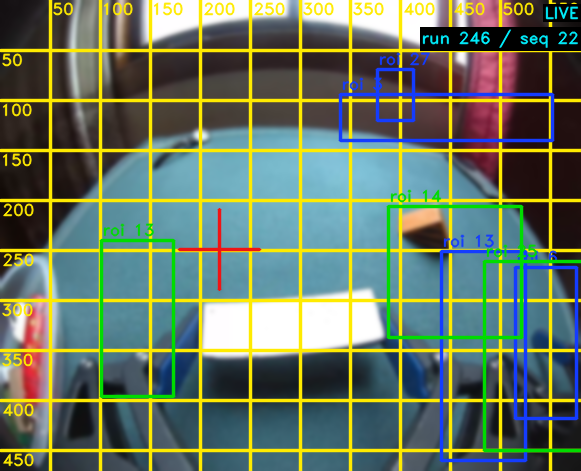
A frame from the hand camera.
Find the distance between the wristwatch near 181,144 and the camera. Roughly 30cm
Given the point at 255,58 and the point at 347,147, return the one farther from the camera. The point at 255,58
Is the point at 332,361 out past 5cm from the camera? Yes
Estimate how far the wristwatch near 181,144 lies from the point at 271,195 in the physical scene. Roughly 21cm
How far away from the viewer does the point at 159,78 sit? Roughly 42cm
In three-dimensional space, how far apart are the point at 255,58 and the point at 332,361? Roughly 62cm
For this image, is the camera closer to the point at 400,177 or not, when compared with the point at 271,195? No
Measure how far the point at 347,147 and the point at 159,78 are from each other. Roughly 57cm
